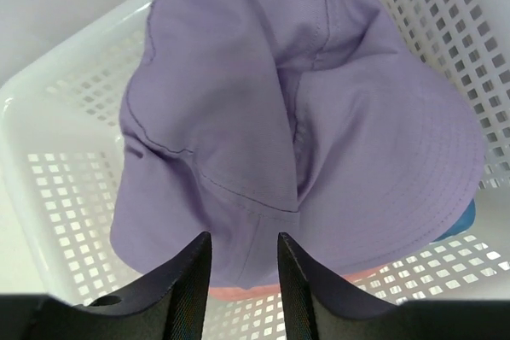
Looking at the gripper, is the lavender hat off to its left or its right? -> Right
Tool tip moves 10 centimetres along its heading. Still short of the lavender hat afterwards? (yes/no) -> No
